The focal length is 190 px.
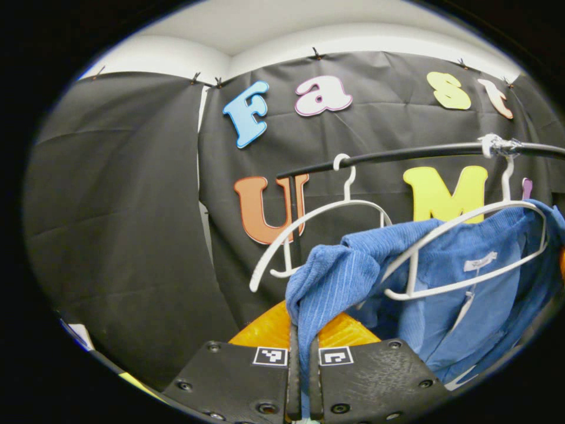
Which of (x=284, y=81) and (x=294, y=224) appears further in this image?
(x=284, y=81)

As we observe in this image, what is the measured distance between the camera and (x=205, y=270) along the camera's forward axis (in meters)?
0.712

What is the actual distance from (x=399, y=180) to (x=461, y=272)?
486 mm

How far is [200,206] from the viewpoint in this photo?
784 millimetres

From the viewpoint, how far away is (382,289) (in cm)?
14.4

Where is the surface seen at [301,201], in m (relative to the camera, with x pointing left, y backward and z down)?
(-0.064, -0.635, -0.040)

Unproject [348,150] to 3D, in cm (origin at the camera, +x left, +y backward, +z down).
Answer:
(-21.3, -56.7, -23.4)

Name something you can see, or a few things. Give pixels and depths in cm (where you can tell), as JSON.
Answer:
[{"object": "white hanger", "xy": [462, 226]}, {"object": "blue garment", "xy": [439, 314]}, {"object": "black rail", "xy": [429, 151], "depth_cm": 16.4}, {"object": "empty hanger", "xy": [318, 226]}]

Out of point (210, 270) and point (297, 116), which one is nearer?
point (297, 116)

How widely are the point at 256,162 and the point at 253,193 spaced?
13.6 cm

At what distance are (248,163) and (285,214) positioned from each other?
26.8 cm

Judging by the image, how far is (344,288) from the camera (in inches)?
3.85

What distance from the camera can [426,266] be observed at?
13.2 cm

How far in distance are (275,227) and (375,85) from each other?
73.8cm

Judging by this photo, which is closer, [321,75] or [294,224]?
[294,224]

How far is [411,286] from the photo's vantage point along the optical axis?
12.6 cm

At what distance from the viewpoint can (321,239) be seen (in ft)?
2.125

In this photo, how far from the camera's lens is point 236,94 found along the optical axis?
741mm
